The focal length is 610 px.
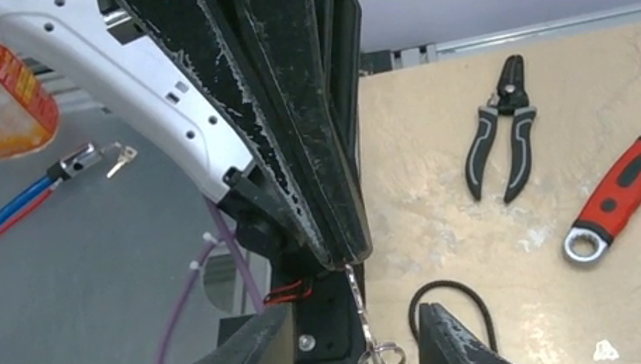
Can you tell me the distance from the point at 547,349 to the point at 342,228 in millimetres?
359

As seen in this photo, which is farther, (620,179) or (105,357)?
(105,357)

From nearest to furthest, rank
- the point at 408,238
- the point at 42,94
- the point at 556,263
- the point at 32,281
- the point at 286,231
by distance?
the point at 286,231
the point at 556,263
the point at 408,238
the point at 32,281
the point at 42,94

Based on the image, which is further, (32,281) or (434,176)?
(32,281)

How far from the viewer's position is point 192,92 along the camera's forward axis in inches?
16.45

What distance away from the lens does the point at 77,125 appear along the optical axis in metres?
0.753

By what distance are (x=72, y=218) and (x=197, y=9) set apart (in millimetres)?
592

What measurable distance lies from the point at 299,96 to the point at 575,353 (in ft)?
1.266

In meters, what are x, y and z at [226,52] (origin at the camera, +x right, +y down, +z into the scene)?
(-0.019, -0.026, 0.128)

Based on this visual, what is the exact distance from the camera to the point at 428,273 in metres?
0.507

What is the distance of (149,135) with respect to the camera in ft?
1.434

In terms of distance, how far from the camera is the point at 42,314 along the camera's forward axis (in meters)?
0.597

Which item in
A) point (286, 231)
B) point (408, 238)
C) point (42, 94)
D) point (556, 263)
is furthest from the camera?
point (42, 94)

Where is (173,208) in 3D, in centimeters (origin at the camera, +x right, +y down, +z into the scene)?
(-14.7, 2.8, 62.7)

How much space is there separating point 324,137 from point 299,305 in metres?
0.397

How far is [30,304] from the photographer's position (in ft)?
2.001

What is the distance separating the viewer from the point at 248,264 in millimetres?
556

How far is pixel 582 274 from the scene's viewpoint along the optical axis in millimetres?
465

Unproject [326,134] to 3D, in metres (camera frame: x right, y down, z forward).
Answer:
(0.002, -0.010, 0.134)

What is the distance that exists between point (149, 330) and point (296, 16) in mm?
479

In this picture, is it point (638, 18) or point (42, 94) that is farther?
point (42, 94)

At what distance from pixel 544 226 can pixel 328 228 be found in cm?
40.2

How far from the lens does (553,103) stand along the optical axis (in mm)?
573
